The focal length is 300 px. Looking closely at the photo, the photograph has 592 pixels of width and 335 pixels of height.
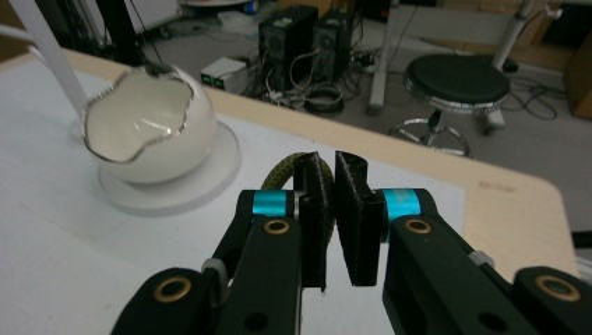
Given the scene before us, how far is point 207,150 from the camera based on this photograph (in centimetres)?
33.7

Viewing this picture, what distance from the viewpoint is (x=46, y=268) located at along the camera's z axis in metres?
0.280

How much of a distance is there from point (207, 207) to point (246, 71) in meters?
1.480

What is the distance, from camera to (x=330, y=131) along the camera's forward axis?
1.495 feet

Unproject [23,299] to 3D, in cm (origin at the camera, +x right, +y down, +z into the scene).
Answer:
(-23.5, 11.4, 26.0)

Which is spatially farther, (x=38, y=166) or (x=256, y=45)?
(x=256, y=45)

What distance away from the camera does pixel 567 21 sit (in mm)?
1787

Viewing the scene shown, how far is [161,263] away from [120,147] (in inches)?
5.42

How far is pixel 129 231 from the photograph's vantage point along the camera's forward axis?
31.1 cm

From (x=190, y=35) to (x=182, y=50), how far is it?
0.938ft

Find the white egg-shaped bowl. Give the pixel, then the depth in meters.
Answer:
[150, 126], 0.355 meters

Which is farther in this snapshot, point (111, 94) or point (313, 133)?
point (313, 133)

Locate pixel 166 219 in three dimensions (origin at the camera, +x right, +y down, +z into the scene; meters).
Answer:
(-0.137, 0.056, 0.322)

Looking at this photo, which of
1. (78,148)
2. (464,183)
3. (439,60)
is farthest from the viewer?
(439,60)

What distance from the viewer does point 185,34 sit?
236.4 centimetres

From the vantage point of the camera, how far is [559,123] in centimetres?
158.4

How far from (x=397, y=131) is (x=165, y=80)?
4.299 ft

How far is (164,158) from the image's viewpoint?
290 mm
